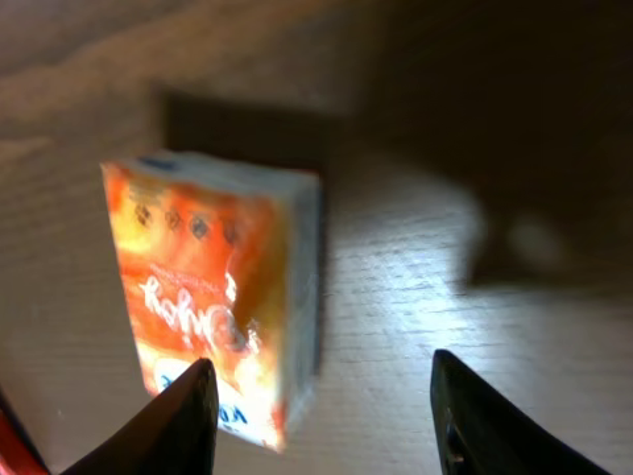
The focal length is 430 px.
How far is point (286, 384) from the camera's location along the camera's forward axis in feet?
0.378

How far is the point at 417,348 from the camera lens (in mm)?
121

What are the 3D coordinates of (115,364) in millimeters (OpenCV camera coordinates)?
(-86, 55, 182)

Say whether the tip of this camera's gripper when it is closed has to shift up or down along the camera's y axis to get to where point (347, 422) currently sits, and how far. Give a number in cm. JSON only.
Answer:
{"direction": "down", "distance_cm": 2.8}

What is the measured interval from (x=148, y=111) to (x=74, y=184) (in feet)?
0.152

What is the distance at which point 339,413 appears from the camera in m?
0.143

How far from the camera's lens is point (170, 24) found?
11.0 centimetres

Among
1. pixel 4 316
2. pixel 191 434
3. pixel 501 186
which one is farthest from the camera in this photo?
pixel 4 316

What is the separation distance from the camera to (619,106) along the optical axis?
82 millimetres

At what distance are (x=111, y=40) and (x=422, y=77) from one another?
0.087 metres

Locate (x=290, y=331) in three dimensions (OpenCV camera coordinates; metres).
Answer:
(-0.007, 0.024, 0.111)

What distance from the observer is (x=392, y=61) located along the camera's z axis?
94mm

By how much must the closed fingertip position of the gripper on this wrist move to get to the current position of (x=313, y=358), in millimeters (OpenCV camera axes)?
(-1, 4, 40)

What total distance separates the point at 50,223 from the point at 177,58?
90 mm

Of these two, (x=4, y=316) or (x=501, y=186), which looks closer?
(x=501, y=186)

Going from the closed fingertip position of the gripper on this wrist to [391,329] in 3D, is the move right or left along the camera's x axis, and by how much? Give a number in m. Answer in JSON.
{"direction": "right", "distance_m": 0.022}

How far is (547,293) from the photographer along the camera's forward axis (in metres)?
0.101

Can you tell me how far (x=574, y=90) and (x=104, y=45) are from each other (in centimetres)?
11.9

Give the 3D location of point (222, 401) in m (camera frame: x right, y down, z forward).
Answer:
(-0.018, 0.032, 0.084)

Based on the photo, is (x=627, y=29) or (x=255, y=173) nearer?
(x=627, y=29)

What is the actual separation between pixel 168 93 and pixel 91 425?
0.179 m

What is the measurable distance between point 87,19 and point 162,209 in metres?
0.064

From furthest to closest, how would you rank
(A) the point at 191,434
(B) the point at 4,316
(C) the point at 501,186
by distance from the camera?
(B) the point at 4,316, (C) the point at 501,186, (A) the point at 191,434

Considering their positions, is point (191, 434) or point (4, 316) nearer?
point (191, 434)

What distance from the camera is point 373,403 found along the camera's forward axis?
135 mm

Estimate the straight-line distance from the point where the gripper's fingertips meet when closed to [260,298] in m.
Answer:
0.024

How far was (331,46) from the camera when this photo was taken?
97mm
